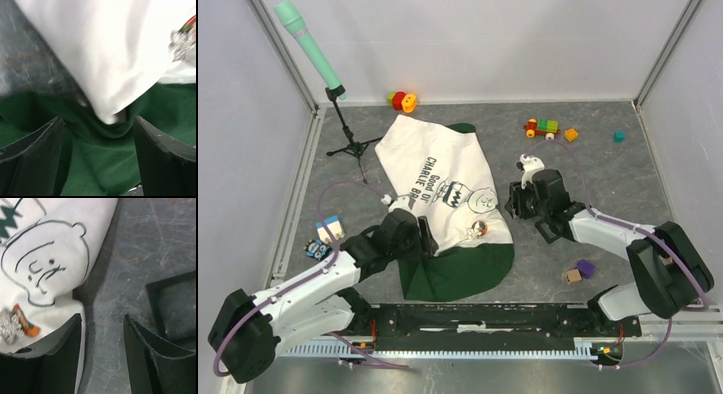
Need the left-right offset of the brooch at <15, 324> wrt the fingertips.
(1) 0.10 m right
(2) 0.10 m left
(2) 0.10 m left
At what distance from the camera does the brooch at <15, 324> appear?
(1) 0.21 m
(2) 0.36 m
(1) 0.21 m
